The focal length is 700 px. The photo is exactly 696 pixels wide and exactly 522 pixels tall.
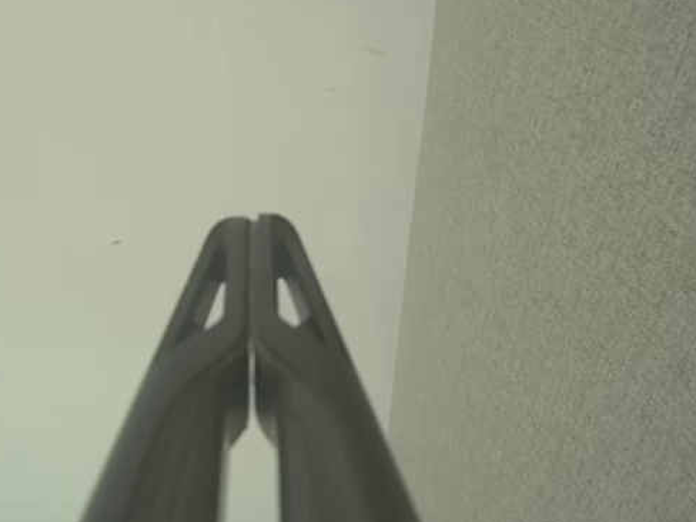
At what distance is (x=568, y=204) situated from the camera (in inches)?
10.15

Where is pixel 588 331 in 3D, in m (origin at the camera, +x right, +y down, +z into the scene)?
(0.081, 0.024, 0.249)

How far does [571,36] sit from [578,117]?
1.16 inches

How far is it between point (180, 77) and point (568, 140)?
347 millimetres

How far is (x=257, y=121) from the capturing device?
1.779ft

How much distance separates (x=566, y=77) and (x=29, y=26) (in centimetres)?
39.8

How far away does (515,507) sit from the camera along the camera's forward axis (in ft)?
1.057

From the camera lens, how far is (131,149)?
1.762 feet

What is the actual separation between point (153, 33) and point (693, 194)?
0.415m

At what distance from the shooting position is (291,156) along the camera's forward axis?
0.560 meters

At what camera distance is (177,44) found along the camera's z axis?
50.6cm

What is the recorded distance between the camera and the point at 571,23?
24.9cm

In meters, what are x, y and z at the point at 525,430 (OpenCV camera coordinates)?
(0.074, 0.071, 0.308)

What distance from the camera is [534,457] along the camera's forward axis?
0.301 m

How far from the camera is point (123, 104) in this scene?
1.703 ft

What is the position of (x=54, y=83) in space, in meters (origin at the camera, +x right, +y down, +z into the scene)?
(-0.221, -0.134, 0.502)
